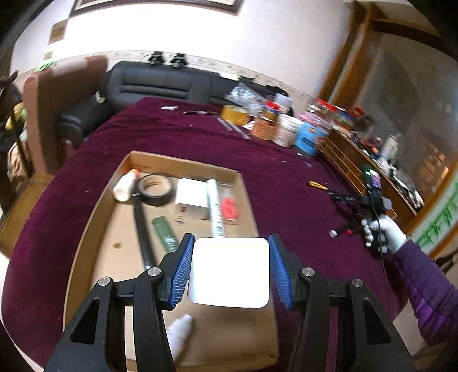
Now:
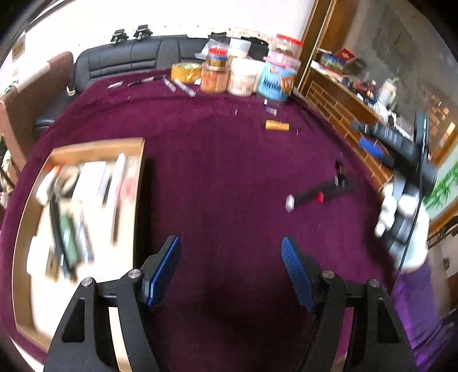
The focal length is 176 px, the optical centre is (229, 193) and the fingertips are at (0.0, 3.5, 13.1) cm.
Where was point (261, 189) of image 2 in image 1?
[310, 223]
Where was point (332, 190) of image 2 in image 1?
[357, 227]
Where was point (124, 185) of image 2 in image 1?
[224, 205]
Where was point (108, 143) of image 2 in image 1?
[198, 163]
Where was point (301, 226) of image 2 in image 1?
[340, 252]
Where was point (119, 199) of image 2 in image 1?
[221, 216]
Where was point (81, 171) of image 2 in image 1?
[178, 181]
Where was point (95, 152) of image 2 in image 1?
[187, 167]
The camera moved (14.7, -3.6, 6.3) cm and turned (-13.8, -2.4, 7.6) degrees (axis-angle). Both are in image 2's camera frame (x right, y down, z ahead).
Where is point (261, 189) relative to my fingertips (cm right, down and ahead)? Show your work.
In image 1: (310, 223)
Lens distortion: too large to triangulate
Depth by eye: about 27.5 cm
Right of the camera = (x - centre x) * depth / focal length = (261 - 229) * 27.5 / 176 = 5.0 cm
Down from the camera = (y - centre y) * depth / focal length = (189 - 193) * 27.5 / 176 = -0.6 cm
From the fingertips = (right, down, depth) - fingertips = (5.0, -0.6, 27.5) - (0.0, 3.5, 13.1) = (5.0, -4.1, 14.4) cm
Is that point where the fingertips would close? no
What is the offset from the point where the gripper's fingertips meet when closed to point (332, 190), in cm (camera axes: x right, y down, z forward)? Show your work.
In image 1: (357, 227)
Lens distortion: too large to triangulate
Depth by eye: about 29.1 cm
Right of the camera: about 19.3 cm
Down from the camera: about -0.6 cm
From the fingertips = (right, down, depth) - fingertips = (19.3, -0.6, 29.1) - (0.0, 3.5, 13.1) = (19.3, -4.1, 16.0) cm
Is that point where the fingertips would close? no
